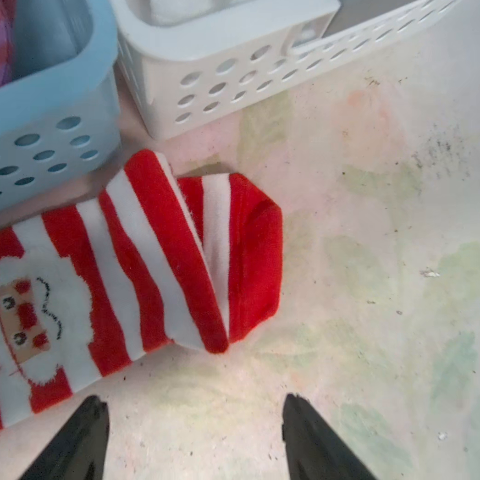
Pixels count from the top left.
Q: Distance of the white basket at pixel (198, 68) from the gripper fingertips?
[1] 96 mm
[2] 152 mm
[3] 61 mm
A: 1
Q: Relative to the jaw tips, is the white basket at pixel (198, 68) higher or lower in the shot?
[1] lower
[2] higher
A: 2
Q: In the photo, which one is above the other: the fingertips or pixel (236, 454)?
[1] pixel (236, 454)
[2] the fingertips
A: 2
